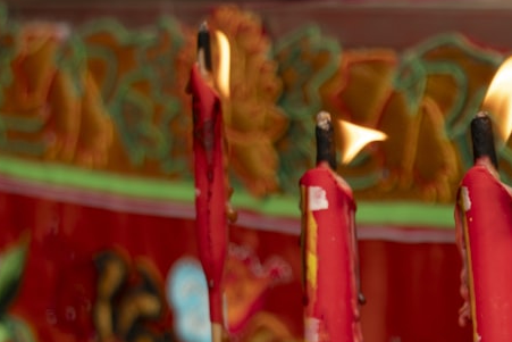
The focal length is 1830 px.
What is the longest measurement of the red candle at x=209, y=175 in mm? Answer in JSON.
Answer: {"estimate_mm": 112}
